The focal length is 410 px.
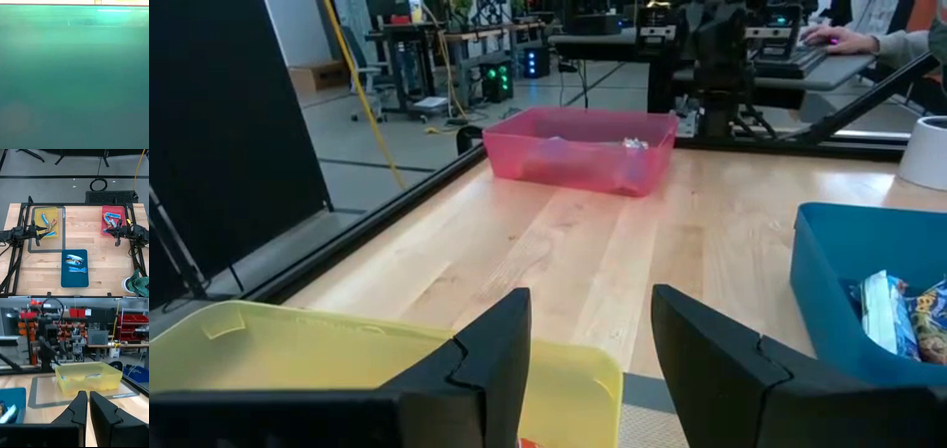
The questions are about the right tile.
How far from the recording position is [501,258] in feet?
1.337

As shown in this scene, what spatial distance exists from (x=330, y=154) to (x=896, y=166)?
3.977 meters

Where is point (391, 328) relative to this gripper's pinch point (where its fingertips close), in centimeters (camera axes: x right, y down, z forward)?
(-10.3, 4.0, 12.5)

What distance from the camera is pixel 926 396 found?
36mm

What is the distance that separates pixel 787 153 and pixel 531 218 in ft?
1.492

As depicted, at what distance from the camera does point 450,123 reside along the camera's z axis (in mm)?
4406

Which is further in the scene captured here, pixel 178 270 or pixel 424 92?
pixel 424 92

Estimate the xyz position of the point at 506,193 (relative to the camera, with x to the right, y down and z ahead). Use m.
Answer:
(-0.062, -0.047, 0.549)

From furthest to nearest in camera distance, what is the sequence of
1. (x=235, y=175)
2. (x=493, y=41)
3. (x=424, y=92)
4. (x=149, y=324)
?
1. (x=493, y=41)
2. (x=424, y=92)
3. (x=235, y=175)
4. (x=149, y=324)

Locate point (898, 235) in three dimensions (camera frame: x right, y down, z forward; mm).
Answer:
(287, 6, 329)

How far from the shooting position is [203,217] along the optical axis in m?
1.831

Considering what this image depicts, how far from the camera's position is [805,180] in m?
0.554

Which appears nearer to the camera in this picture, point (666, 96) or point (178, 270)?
point (666, 96)

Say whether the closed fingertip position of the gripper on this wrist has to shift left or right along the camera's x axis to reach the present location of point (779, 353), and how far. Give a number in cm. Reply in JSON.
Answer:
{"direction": "right", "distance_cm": 2.8}

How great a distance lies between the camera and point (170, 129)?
1675mm

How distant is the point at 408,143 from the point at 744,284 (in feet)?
12.768

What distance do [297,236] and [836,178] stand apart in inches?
100.47

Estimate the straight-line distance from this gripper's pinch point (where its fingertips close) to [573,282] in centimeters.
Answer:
26.2

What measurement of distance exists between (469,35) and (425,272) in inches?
202.10

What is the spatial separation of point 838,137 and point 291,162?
2.543 meters

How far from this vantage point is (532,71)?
20.067 ft

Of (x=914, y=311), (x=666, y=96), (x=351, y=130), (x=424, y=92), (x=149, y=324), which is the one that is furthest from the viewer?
(x=424, y=92)

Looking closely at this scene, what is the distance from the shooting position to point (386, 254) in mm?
420

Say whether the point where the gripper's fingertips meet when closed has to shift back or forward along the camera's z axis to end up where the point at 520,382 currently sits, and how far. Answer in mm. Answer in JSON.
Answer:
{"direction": "back", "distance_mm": 22}

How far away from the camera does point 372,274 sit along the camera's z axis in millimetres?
389

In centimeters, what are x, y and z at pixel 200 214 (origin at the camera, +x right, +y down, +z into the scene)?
(-160.3, -6.2, 182.4)

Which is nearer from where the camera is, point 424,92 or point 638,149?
point 638,149
